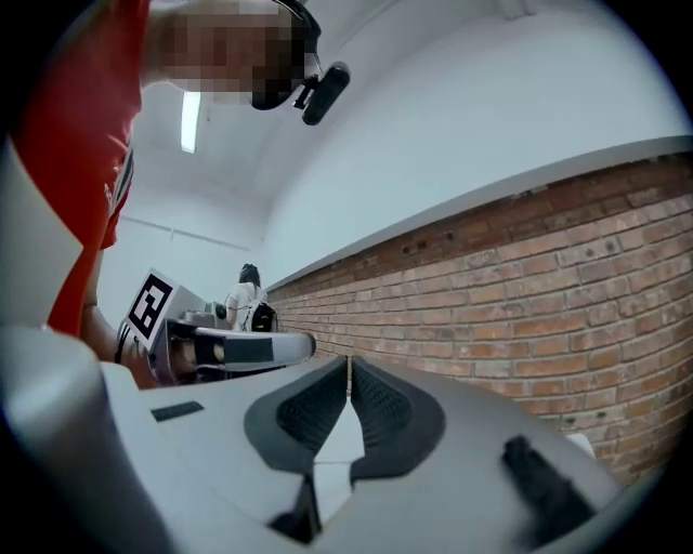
**Quick one: the point at <310, 264> or the point at <394, 147>, which is farther out from the camera?**
point at <310, 264>

**is the point at <401, 332> further away than 310 mm from cam**
yes

**Depth of the point at <306, 150> from the viewer in mm?**
1858

**Where along the depth axis is the point at <468, 212>, counting from the camera in mm?**
519

**Find the distance between the point at <386, 237> and the camera. [mm]**
721

**Camera-to-point at <340, 162> range in mm?**
1078

